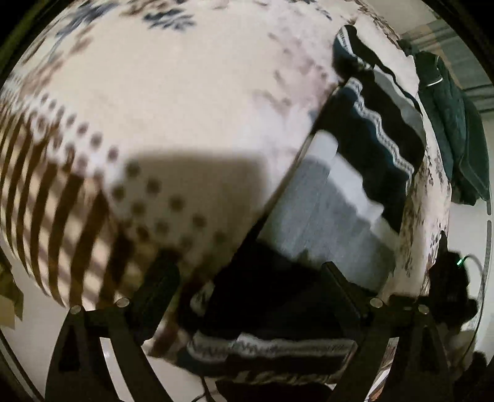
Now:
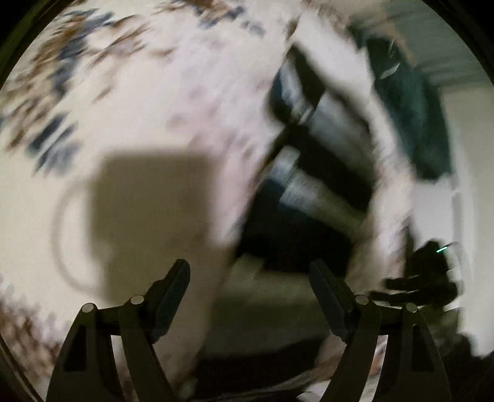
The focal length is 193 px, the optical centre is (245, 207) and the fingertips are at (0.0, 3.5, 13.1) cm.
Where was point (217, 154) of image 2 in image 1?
[301, 65]
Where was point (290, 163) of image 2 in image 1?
[357, 89]
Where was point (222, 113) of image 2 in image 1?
[304, 47]
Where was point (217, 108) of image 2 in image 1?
[301, 43]
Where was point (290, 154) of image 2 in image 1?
[357, 83]
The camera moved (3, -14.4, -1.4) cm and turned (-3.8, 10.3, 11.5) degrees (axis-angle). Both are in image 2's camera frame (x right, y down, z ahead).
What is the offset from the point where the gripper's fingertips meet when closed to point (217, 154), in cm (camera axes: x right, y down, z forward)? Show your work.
In image 1: (301, 65)
Lens distortion: too large to triangulate
Estimated depth ~ 19.4 cm
Right of the camera ~ -2.8 cm
Down from the camera ~ -5.5 cm
Offset = (right, down, depth) - fingertips = (-2.8, -5.5, 19.4) - (0.0, 3.5, 13.1) = (-2.8, -9.0, 6.3) cm
Would the fingertips close on that exact spot? no
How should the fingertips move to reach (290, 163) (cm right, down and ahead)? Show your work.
In image 1: (357, 89)
Lens distortion: too large to triangulate
Estimated depth ~ 20.9 cm
Right of the camera ~ 5.1 cm
Down from the camera ~ -4.9 cm
Offset = (right, down, depth) - fingertips = (5.1, -4.9, 20.9) - (0.0, 3.5, 13.1) = (5.1, -8.4, 7.8) cm
Would the fingertips close on that exact spot? no
